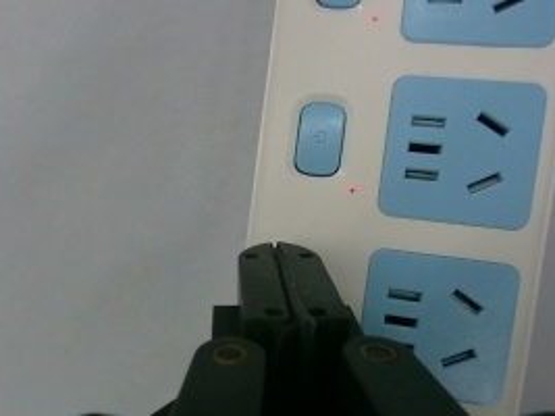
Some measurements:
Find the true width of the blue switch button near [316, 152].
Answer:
1.1 cm
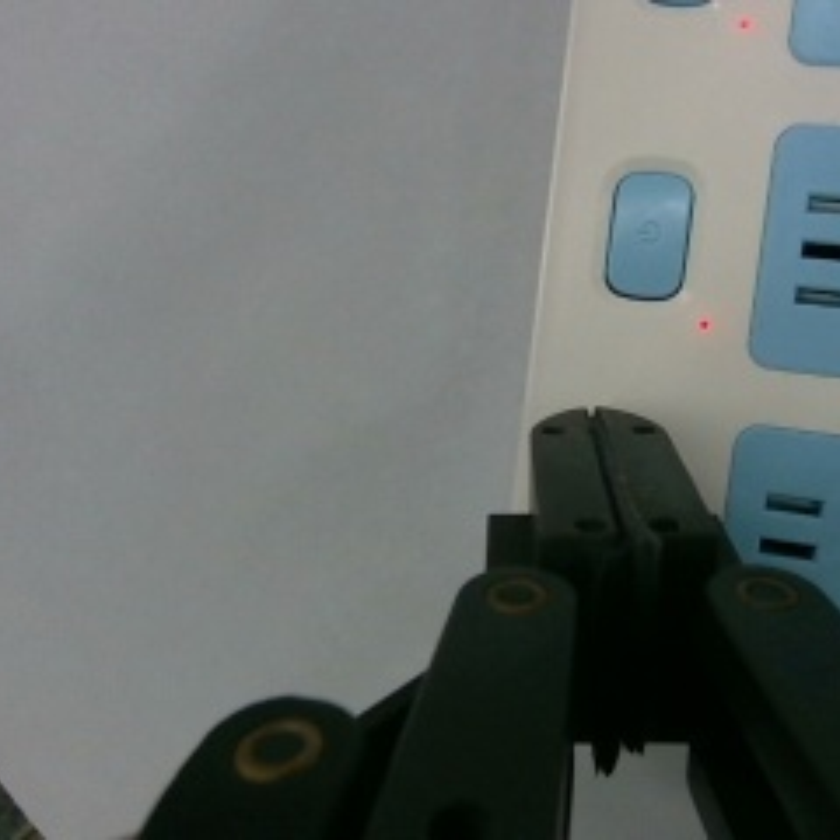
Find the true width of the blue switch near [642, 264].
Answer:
1.1 cm
